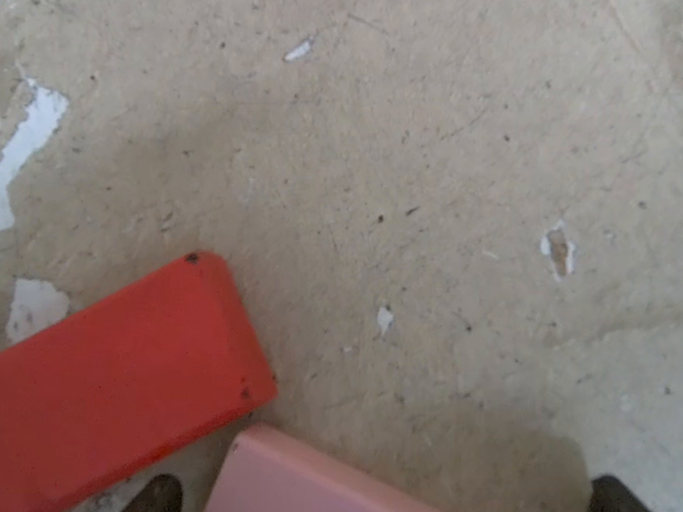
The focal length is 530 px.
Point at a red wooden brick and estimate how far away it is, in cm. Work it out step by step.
Pixel: (149, 369)
Opposite edges: (43, 331), (120, 479)
Span in pixels = sqrt((120 - 43)^2 + (479 - 331)^2) = 167 px
Physical span ≈ 2.9 cm
Depth = focal length * physical span / span in pixels = 530 * 2.9 / 167 = 9.2 cm
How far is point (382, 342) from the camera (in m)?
0.107
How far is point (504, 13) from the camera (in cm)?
11.9
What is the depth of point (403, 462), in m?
0.102
